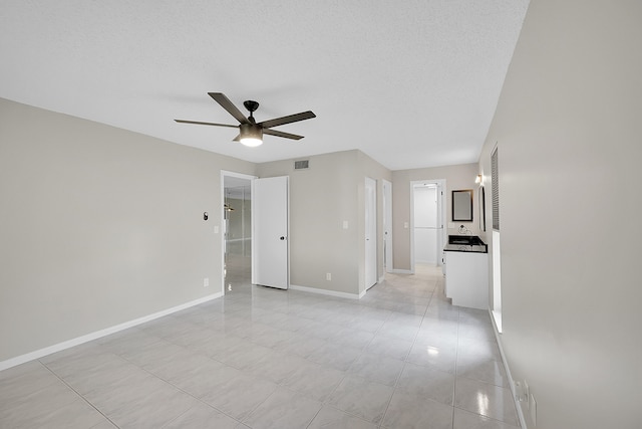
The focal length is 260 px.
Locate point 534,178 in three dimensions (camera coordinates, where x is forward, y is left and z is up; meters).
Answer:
(1.37, -1.12, 0.19)

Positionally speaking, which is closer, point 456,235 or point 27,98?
point 27,98

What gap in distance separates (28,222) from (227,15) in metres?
2.89

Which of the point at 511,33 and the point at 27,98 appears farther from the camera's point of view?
the point at 27,98

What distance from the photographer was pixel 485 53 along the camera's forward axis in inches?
71.8

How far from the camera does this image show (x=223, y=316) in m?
3.66

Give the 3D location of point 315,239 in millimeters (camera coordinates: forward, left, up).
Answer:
(4766, 101, -460)

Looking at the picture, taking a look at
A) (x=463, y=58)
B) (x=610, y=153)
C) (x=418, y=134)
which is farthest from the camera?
(x=418, y=134)

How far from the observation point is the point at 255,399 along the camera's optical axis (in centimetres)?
200

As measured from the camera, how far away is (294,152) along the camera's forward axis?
4.51 meters

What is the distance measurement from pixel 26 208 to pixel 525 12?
436 cm

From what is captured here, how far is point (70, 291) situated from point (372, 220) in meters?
4.51

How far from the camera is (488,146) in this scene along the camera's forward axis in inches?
137

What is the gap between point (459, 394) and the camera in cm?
203

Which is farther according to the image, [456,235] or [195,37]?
[456,235]

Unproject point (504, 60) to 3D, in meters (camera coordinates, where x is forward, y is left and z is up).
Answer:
(1.90, -1.34, 1.12)

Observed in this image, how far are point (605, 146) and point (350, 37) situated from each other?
1.47 m

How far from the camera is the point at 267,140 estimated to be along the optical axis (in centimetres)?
383

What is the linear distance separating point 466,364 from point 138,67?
3.78 m

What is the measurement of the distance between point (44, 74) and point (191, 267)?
2840mm

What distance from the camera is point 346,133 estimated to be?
3521 millimetres

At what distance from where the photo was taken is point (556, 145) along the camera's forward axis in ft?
3.46

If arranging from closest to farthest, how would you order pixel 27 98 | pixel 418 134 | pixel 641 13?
pixel 641 13
pixel 27 98
pixel 418 134
